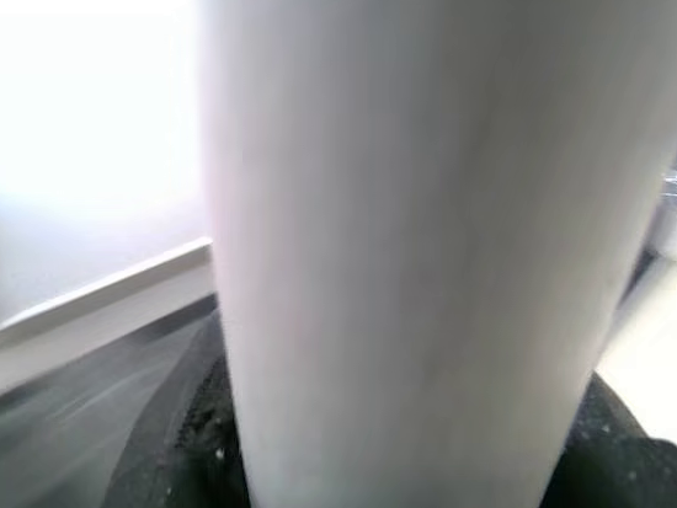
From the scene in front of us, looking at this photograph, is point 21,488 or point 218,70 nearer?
point 218,70

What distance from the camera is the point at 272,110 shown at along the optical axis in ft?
0.15

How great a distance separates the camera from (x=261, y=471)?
0.192ft

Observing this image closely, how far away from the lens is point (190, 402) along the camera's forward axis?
6.2cm

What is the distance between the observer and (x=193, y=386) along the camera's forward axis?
0.06 metres

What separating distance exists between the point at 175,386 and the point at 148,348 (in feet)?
0.70

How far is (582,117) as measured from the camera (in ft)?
0.15

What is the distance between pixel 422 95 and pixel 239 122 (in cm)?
1.8

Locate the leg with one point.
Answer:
(395, 239)

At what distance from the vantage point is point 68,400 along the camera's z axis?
9.25 inches

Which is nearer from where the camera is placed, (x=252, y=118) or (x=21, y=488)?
(x=252, y=118)

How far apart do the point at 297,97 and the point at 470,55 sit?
0.61 inches

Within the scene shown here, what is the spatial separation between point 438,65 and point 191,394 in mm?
48

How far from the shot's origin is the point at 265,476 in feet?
0.19

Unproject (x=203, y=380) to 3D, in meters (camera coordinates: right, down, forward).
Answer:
(-0.017, 0.016, 0.064)

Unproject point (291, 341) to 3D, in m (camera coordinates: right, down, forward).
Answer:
(-0.005, 0.010, 0.055)

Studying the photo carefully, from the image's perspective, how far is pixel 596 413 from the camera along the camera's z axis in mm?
63
